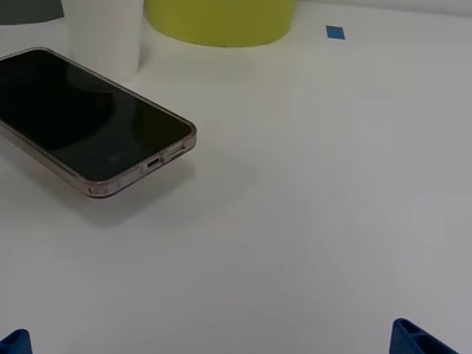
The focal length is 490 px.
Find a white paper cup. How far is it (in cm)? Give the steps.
Location: (102, 11)
Endpoints: (65, 17), (143, 23)
Size in pixels = √((143 - 65)² + (23 - 17)²) = 78 px
Physical size ≈ 6.1 cm
Depth = focal length · physical size / size in pixels = 490 · 6.1 / 78 = 38.3 cm
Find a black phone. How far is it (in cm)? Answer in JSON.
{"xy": [70, 118], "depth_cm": 28.6}
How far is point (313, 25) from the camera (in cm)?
55.2
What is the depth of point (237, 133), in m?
0.360
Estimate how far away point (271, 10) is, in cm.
47.5
